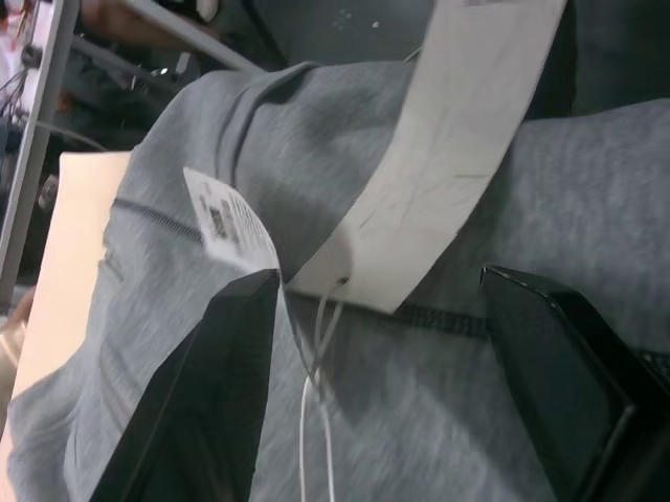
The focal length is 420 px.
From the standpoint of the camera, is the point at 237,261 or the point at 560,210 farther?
the point at 237,261

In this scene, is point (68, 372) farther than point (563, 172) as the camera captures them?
Yes

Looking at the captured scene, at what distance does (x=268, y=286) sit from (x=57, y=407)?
9.49 inches

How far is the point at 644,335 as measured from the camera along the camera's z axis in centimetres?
8.8

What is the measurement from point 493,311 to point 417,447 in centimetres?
4.2

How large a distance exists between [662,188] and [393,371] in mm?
81

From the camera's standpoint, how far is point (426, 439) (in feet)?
0.348

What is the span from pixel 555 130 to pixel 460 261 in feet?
0.151

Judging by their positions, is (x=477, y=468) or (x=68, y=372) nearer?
(x=477, y=468)

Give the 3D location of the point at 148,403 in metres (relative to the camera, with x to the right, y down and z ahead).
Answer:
(-0.029, 0.023, 0.063)

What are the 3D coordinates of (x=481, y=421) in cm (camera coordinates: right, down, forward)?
(3.6, 4.2, 10.1)

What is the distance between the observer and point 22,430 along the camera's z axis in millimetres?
248

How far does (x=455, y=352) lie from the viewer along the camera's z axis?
109mm

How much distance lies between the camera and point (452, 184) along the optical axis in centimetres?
12.1

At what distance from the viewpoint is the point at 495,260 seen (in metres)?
0.110

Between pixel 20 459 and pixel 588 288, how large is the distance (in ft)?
0.971

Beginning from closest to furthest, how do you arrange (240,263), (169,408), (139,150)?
(169,408) < (240,263) < (139,150)

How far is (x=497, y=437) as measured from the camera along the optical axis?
0.320ft

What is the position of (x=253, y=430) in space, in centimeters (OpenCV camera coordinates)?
(-1.5, 3.3, 7.7)

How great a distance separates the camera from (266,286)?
0.303 feet

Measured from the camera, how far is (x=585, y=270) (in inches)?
3.94

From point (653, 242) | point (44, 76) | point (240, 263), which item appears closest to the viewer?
point (653, 242)

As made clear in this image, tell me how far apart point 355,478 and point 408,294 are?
2.04 inches
